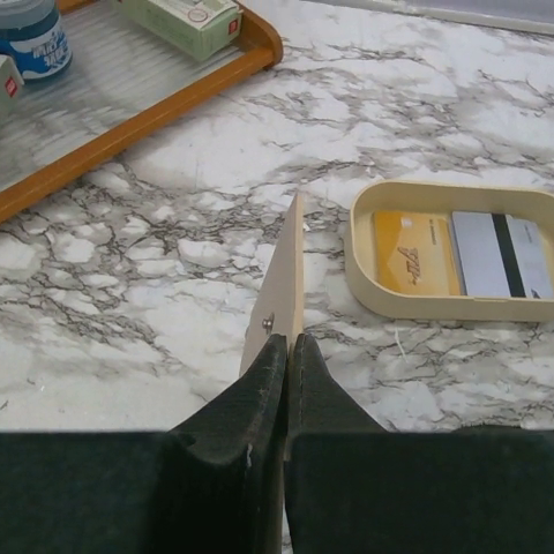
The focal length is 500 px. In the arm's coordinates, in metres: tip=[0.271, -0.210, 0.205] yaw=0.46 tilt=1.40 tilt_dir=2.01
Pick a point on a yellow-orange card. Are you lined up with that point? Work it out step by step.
Yellow-orange card: pixel (416, 259)
Spot straight below the gripper: (262, 466)
Offset right in the picture ≈ 0.110 m
Offset up in the picture ≈ 0.155 m
Picture right, in the arm's axes = (cos(yaw), sin(yaw)) = (cos(0.46), sin(0.46)) = (0.896, 0.444)
Picture up, in the arm's axes = (-sin(yaw), cos(yaw)) = (-0.444, 0.896)
Move = offset right × picture right + offset up × picture up = 0.110 × (0.896, 0.444) + 0.155 × (-0.444, 0.896) = (0.030, 0.188) m
Target = tip + move = (0.271, -0.210) + (0.030, 0.188) = (0.301, -0.022) m
Distance to move = √(0.030² + 0.188²) = 0.190 m
Lined up (within 0.02 m)? 0.190 ≥ 0.02, so no
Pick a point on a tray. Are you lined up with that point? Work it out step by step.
Tray: pixel (534, 207)
Spot straight below the gripper: (262, 466)
Offset right in the picture ≈ 0.212 m
Offset up in the picture ≈ 0.203 m
Picture right, in the arm's axes = (cos(yaw), sin(yaw)) = (cos(0.46), sin(0.46)) = (0.896, 0.444)
Picture up, in the arm's axes = (-sin(yaw), cos(yaw)) = (-0.444, 0.896)
Move = offset right × picture right + offset up × picture up = 0.212 × (0.896, 0.444) + 0.203 × (-0.444, 0.896) = (0.100, 0.276) m
Target = tip + move = (0.271, -0.210) + (0.100, 0.276) = (0.371, 0.066) m
Distance to move = √(0.100² + 0.276²) = 0.294 m
Lined up (within 0.02 m)? 0.294 ≥ 0.02, so no
